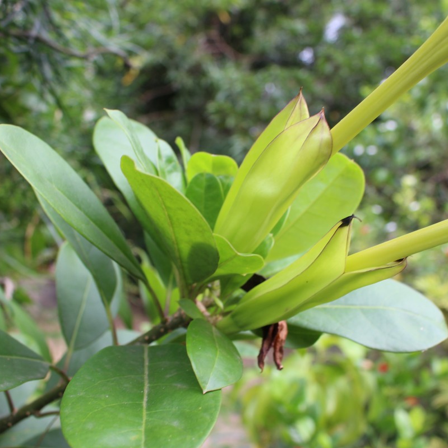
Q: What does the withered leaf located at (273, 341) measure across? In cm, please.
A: 1.2
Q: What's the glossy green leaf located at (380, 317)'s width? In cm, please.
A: 3.7
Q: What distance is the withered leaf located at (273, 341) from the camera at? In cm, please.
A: 24.5
